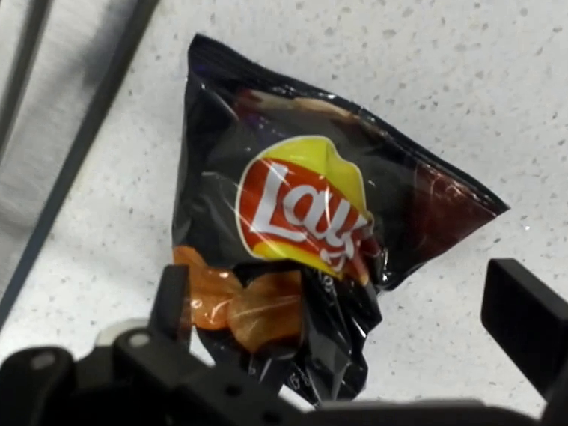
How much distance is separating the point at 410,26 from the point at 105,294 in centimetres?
17.4

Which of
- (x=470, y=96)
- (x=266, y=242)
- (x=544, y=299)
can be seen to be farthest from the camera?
(x=470, y=96)

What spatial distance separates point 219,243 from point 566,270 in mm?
155

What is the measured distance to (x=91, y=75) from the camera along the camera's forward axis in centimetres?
19.7

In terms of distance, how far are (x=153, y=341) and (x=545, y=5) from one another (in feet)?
0.558

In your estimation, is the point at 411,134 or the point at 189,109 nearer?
the point at 189,109

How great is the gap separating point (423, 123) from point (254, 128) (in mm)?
69

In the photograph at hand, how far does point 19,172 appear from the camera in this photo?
21.6 cm

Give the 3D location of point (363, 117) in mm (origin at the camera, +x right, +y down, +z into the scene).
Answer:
(28, -34, 201)

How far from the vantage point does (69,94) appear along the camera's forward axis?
200 mm

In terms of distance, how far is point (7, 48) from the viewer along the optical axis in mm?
195

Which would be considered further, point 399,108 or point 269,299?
point 399,108

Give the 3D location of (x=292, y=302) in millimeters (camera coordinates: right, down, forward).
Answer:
(3, 31, 187)

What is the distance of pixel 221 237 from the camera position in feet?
0.621

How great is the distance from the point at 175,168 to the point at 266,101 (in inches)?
2.09

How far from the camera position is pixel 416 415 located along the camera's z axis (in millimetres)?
94

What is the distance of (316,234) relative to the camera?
185 millimetres

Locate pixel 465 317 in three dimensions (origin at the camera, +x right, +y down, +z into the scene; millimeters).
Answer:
(83, 48, 260)

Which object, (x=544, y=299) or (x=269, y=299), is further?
(x=269, y=299)

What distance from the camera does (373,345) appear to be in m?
0.269

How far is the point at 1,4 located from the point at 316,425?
0.604 feet

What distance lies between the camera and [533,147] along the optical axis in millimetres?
219

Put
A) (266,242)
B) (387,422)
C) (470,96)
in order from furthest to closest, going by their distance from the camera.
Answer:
(470,96) > (266,242) > (387,422)
